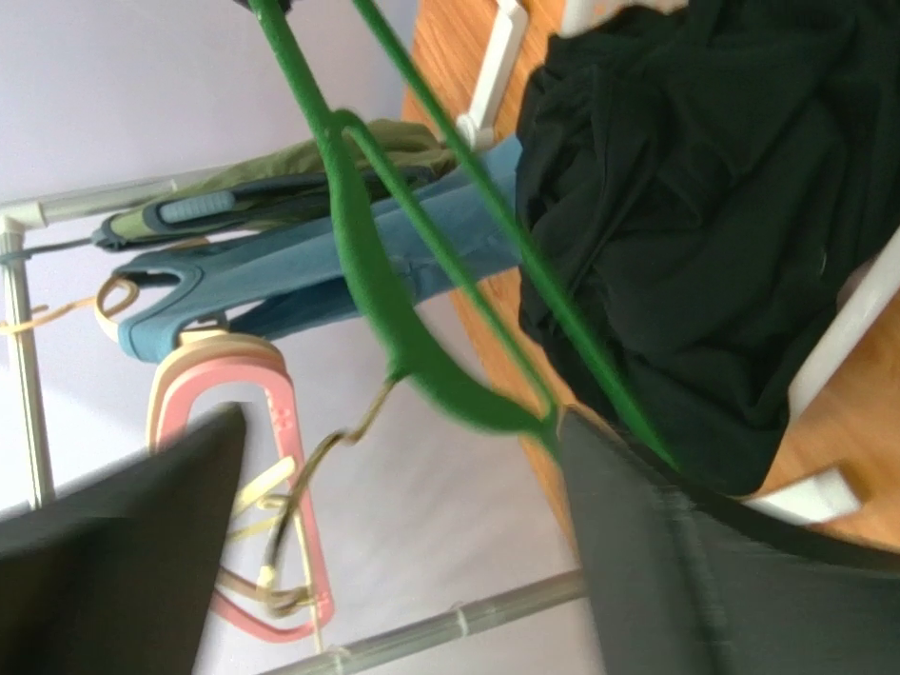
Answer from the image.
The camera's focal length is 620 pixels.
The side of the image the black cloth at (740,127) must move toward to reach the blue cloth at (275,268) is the left.
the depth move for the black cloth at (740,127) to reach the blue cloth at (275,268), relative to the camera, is farther
